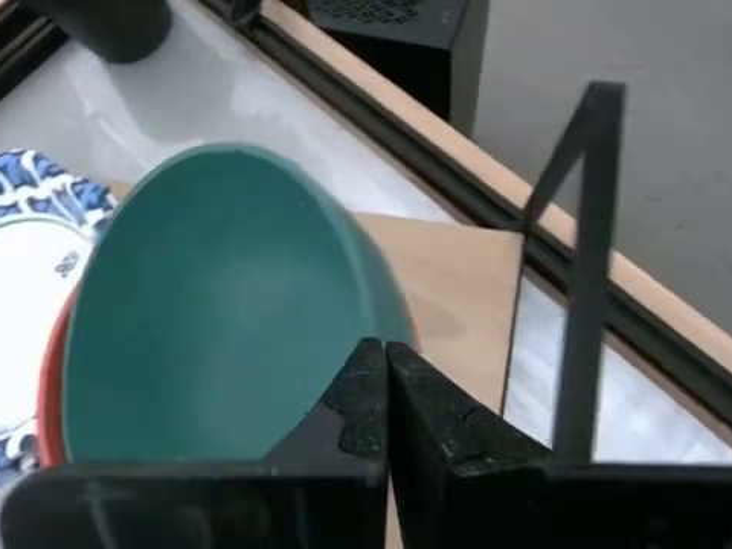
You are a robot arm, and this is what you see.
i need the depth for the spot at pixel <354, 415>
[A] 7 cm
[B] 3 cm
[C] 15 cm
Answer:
A
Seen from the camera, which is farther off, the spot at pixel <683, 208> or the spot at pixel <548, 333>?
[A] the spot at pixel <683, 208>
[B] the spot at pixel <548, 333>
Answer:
A
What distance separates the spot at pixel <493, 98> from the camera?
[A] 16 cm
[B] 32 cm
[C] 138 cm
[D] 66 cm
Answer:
C
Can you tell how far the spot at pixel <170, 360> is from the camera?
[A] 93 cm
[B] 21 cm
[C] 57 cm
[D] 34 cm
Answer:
B
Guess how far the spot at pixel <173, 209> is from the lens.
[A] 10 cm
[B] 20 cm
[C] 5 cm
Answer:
B
